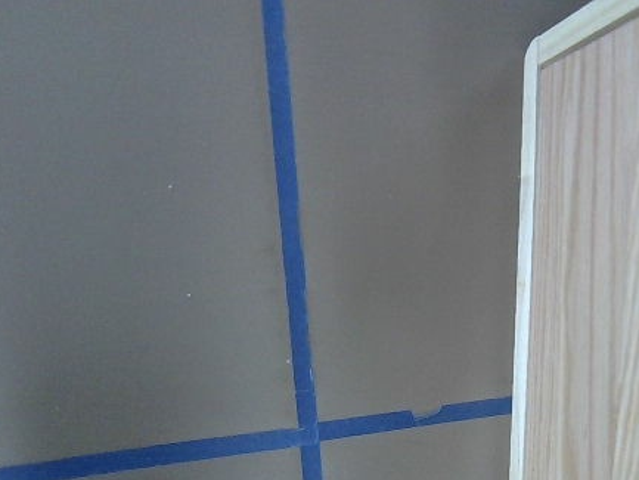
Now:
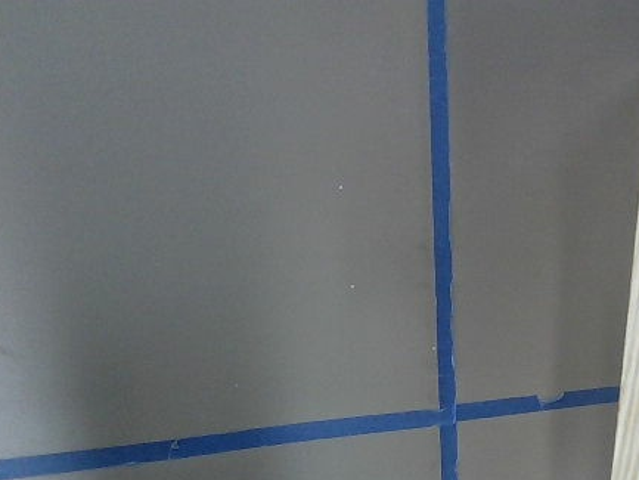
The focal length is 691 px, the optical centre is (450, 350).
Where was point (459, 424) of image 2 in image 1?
[323, 444]
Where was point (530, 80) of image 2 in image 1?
[383, 69]
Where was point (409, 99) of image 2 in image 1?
[245, 90]
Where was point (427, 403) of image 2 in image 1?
[283, 422]
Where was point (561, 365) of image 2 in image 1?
[437, 377]
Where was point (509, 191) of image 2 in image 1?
[366, 189]
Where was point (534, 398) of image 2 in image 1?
[408, 413]
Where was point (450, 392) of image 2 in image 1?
[310, 409]
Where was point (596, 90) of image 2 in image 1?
[459, 80]
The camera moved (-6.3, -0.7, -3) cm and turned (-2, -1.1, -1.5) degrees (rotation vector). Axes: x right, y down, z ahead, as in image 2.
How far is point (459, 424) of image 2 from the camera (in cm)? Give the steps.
Match in image 1: (323, 444)
Lens distortion: small
With the camera's turn undone = (323, 444) rotated by (2, 1.1, 1.5) degrees = (335, 416)
Shift in x = 335 − 459 = -124 px
Pixels from centre = 335 − 450 = -115 px
Depth = (focal length × move right − pixels from centre × move ahead) / shift = (691 × (-6.3) − (-115) × (-3)) / (-124) = (-4353.3 − 345) / (-124) = -4698.3 / (-124) = 37.9 cm
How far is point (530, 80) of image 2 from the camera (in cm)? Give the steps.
Match in image 1: (383, 69)
Lens distortion: small
With the camera's turn undone = (383, 69) rotated by (2, 1.1, 1.5) degrees = (403, 39)
Shift in x = 403 − 530 = -127 px
Pixels from centre = 403 − 450 = -47 px
Depth = (focal length × move right − pixels from centre × move ahead) / shift = (691 × (-6.3) − (-47) × (-3)) / (-127) = (-4353.3 − 141) / (-127) = -4494.3 / (-127) = 35.4 cm
